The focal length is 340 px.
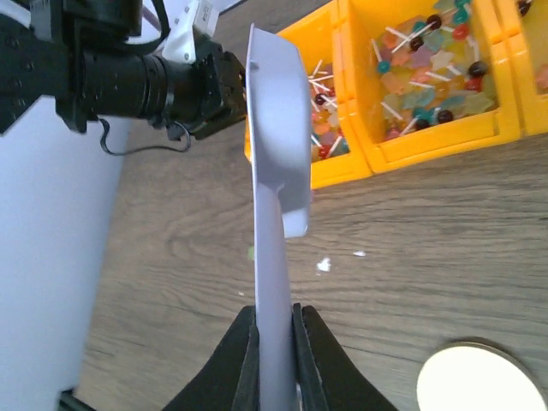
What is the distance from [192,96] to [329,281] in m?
0.231

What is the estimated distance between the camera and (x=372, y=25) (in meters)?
0.359

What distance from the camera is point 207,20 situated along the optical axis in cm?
33.5

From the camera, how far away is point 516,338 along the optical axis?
25.1cm

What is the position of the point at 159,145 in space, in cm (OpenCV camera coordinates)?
(-21.2, -11.2, 62.8)

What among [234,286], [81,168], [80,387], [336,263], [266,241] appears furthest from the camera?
[81,168]

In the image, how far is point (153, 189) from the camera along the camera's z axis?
607mm

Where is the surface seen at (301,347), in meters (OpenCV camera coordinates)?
(0.006, 0.031, 0.072)

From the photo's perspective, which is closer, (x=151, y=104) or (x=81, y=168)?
(x=151, y=104)

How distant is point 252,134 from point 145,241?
51.8 centimetres

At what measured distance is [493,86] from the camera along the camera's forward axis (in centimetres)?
28.5

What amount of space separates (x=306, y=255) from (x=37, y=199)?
1.819ft

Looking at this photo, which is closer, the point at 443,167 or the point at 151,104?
the point at 151,104

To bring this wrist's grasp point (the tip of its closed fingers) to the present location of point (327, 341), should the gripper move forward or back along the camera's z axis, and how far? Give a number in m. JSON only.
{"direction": "back", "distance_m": 0.024}

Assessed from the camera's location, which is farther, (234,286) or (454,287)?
(234,286)

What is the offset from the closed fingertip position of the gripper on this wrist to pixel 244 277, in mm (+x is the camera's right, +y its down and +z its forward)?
(-37, 58, 332)

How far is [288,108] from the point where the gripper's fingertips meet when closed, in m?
0.076

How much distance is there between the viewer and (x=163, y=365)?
48.0 cm

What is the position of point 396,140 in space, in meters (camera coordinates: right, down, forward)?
(0.111, -0.058, 0.297)

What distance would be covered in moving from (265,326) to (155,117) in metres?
0.268

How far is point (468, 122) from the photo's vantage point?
0.268 meters

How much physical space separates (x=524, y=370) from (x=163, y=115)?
35.2 cm

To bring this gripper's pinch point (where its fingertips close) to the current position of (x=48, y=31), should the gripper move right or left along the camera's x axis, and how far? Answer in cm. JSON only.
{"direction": "left", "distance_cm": 15.2}

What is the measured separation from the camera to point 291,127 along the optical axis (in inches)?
4.92

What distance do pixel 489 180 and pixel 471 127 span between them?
52 millimetres

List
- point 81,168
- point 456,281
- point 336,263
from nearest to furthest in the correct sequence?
point 456,281 → point 336,263 → point 81,168

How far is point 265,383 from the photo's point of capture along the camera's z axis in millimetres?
70
